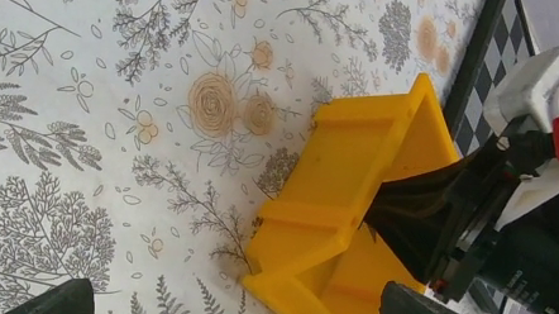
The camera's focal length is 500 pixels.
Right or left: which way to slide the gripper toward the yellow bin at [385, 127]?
Hmm, right.

